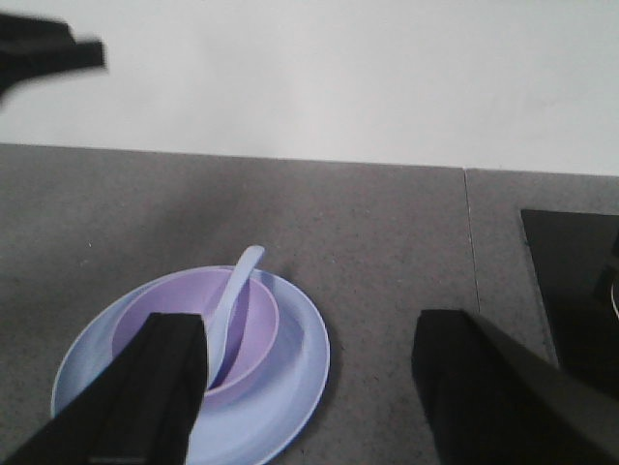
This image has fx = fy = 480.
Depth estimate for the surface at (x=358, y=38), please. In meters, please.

0.623

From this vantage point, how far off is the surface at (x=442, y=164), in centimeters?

70.0

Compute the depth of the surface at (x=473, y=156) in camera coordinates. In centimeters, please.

68.4

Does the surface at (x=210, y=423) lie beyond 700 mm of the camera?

No

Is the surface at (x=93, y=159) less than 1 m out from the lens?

Yes

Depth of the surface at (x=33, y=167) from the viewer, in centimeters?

77.1

